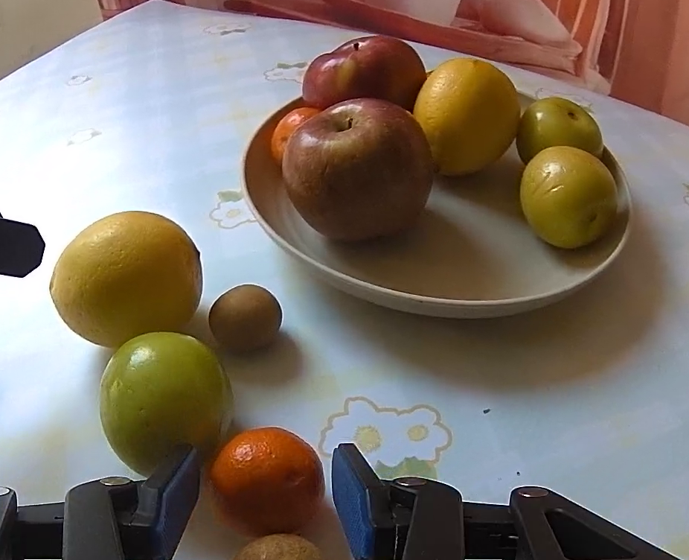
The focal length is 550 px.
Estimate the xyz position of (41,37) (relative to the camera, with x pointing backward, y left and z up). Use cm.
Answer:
(-89.0, 56.6, 48.7)

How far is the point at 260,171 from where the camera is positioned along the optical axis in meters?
0.278

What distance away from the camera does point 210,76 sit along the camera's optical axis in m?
0.410

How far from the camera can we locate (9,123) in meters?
0.388

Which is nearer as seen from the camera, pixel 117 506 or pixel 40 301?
pixel 117 506

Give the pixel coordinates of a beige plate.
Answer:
(447, 290)

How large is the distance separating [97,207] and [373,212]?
16.7 centimetres

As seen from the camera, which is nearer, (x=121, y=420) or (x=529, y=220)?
(x=121, y=420)

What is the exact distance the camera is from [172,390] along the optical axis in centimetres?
16.2

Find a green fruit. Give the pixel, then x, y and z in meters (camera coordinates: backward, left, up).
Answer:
(163,391), at (-0.161, 0.055, -0.034)

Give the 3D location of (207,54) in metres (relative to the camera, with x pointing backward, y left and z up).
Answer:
(-0.441, 0.112, 0.196)

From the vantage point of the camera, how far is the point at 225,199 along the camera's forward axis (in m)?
0.296

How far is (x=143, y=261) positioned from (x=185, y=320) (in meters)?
0.032

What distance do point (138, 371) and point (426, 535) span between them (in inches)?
4.51

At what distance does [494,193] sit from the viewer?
0.937ft

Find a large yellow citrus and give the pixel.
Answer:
(126, 278)

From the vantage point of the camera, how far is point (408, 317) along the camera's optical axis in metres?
0.235

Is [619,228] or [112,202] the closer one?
[619,228]

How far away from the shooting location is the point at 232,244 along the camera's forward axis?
27.0 cm

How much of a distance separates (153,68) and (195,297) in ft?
1.005
